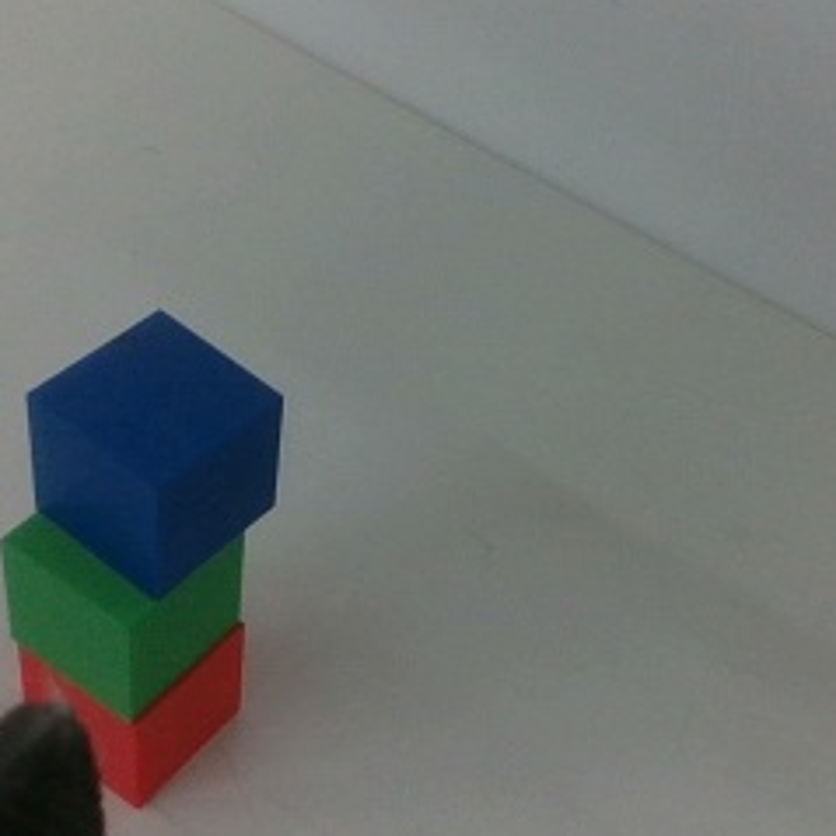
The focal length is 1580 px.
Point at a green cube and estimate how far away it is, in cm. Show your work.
Position in the image: (120, 638)
Opposite edges: (8, 606), (226, 633)
Apparent size = sqrt((226 - 8)**2 + (633 - 606)**2) = 220 px
True size ~ 6.6 cm
Distance = focal length * true size / apparent size = 1580 * 6.6 / 220 = 47.4 cm
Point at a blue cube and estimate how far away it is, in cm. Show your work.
Position in the image: (159, 418)
Opposite edges: (62, 370), (247, 525)
Apparent size = sqrt((247 - 62)**2 + (525 - 370)**2) = 241 px
True size ~ 7.0 cm
Distance = focal length * true size / apparent size = 1580 * 7.0 / 241 = 45.9 cm
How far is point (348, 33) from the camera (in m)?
0.809
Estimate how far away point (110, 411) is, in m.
0.439
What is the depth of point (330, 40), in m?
0.819
